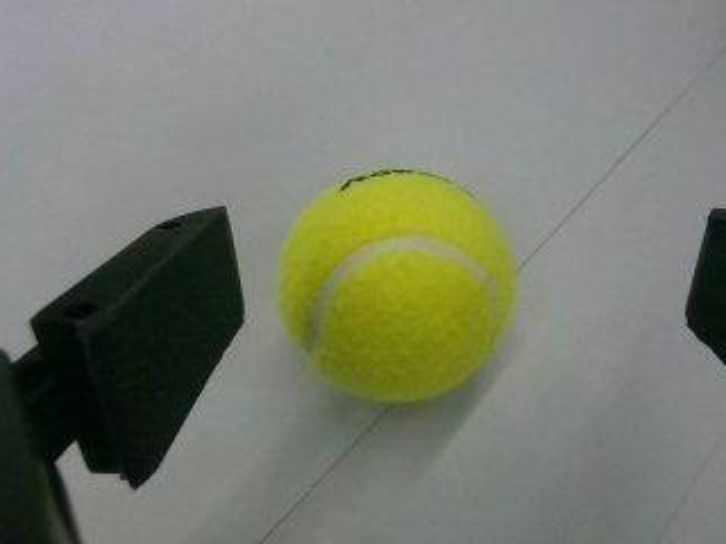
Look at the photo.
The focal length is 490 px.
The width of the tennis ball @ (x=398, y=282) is 6 cm.
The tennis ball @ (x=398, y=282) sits 11 cm from the camera.
